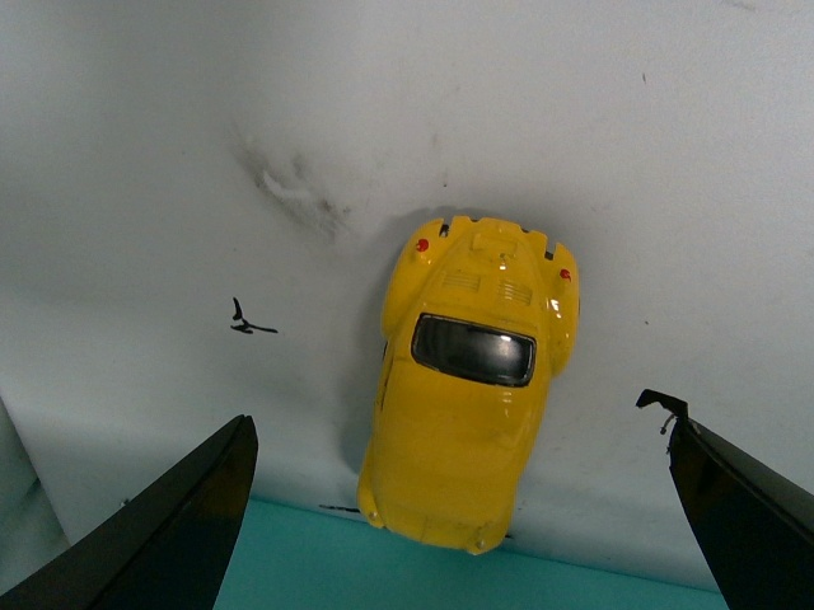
**Suppose the yellow beetle toy and the teal strip were aligned directly in front of the lens, one behind the other. Which would hide the other, the teal strip or the yellow beetle toy?**
the yellow beetle toy

**If a waterline drawn on the image rose steadily from its bottom edge, which of the teal strip or the yellow beetle toy would it reach first?**
the teal strip

